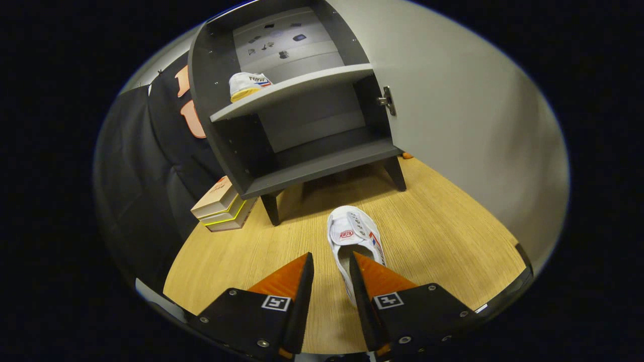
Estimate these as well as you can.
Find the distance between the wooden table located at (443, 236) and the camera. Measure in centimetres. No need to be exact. about 23 centimetres
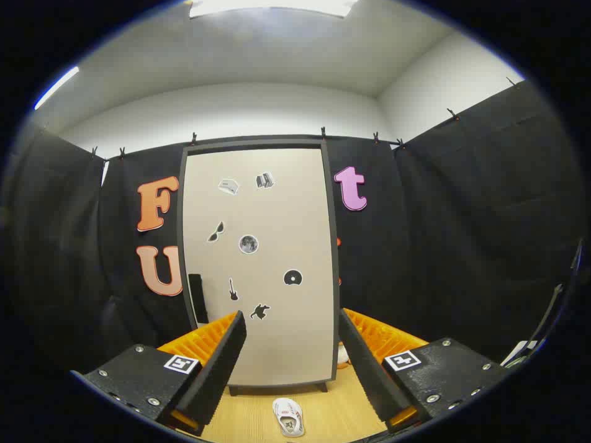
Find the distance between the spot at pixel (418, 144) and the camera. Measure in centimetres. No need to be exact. about 92 centimetres
